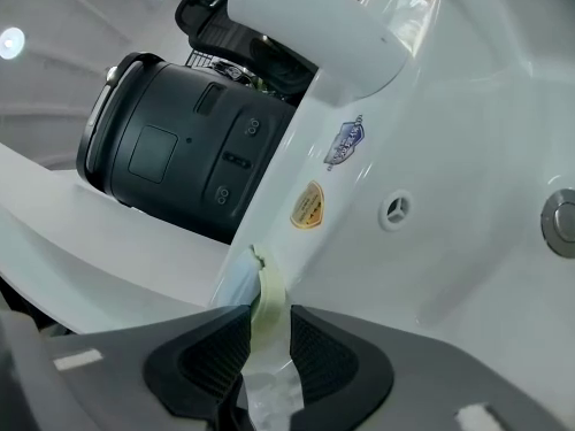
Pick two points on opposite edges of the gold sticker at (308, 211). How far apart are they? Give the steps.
Actual size ≈ 3.5 cm
Edges: (300, 229), (321, 187)
Size in pixels = √((321 − 300)² + (229 − 187)²) = 47 px
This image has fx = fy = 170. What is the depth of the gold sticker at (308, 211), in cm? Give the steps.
Distance = focal length × actual size ÷ size in pixels = 170 × 3.5 ÷ 47 = 12.7 cm
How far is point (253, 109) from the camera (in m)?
0.475
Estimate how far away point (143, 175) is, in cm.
44.3
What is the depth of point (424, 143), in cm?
7.8
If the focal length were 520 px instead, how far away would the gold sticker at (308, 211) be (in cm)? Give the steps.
Distance = focal length × actual size ÷ size in pixels = 520 × 3.5 ÷ 47 = 38.7 cm
